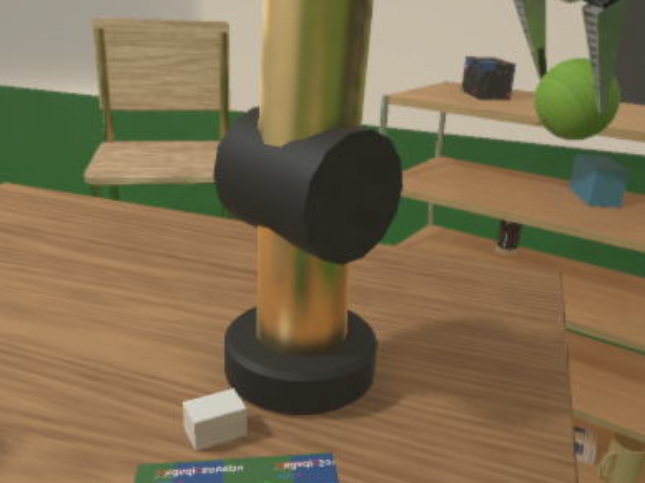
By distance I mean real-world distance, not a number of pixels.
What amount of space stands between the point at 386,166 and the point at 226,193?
0.360 feet

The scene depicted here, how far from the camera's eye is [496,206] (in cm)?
122.7

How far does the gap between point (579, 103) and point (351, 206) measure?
0.34 metres

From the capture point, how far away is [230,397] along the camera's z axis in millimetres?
406

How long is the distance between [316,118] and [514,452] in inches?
9.87

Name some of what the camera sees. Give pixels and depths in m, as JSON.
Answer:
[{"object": "block", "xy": [215, 419], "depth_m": 0.387}]

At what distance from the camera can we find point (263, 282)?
1.402 feet

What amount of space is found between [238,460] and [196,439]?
0.323ft

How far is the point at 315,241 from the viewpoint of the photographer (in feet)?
1.23

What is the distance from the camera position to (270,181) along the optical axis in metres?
0.38

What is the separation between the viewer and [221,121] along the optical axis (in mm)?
2093

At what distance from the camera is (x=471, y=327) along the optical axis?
55.3cm

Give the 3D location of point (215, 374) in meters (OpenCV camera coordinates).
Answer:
(-0.082, 0.101, 0.468)

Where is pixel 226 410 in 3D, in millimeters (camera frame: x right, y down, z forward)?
(-61, 109, 393)

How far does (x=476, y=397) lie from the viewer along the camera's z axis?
45.6cm
